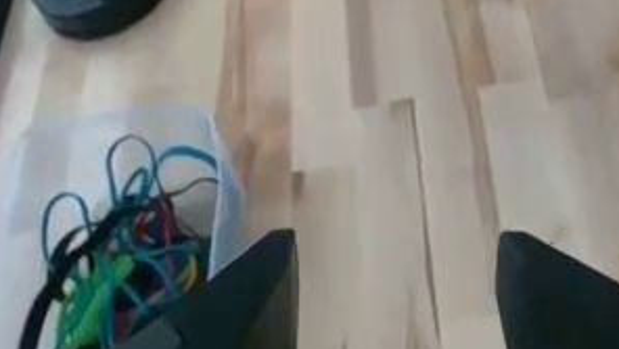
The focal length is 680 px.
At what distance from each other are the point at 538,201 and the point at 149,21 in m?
0.350

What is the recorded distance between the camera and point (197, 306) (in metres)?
0.080

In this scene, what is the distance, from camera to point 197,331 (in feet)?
0.240

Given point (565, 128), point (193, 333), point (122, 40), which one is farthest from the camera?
point (122, 40)

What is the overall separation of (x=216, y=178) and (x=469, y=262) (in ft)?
0.584

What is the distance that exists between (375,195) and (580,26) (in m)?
0.184

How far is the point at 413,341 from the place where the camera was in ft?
1.272

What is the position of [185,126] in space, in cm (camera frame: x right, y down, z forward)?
(-9.2, -3.6, 50.7)

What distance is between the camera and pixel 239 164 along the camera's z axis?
47.8 centimetres

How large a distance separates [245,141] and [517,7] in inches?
8.53

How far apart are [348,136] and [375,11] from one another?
110mm

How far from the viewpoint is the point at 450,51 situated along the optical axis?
0.472 metres

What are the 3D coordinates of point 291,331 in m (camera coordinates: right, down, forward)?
(-0.002, 0.022, 0.097)

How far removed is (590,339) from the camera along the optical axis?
0.074 metres

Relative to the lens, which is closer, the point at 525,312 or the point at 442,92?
the point at 525,312

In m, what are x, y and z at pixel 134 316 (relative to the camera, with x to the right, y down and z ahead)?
(-0.102, 0.083, 0.407)

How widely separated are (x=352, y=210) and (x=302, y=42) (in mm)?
148

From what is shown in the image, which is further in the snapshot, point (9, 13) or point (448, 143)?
point (9, 13)

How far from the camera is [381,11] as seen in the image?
506 millimetres

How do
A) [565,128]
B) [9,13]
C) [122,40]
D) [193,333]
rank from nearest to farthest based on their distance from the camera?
1. [193,333]
2. [565,128]
3. [122,40]
4. [9,13]

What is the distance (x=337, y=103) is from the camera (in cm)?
47.8

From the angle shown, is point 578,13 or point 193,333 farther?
point 578,13

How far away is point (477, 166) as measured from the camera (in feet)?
1.399
